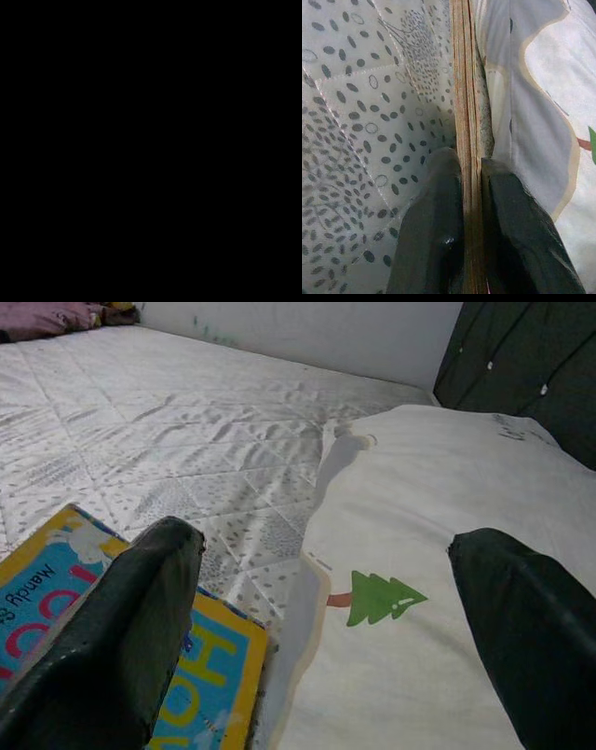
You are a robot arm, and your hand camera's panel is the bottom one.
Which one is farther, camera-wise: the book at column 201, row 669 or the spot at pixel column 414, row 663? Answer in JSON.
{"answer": "book at column 201, row 669"}
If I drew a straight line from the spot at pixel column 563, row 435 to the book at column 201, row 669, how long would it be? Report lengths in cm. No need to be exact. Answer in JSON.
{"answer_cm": 55}
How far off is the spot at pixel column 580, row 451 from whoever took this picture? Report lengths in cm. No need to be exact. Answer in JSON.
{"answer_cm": 49}
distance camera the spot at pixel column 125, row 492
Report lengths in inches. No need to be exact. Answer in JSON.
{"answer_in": 19}
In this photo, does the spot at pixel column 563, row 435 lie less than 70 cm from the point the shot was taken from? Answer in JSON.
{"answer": true}
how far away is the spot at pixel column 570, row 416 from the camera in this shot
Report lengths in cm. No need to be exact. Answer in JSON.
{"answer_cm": 52}
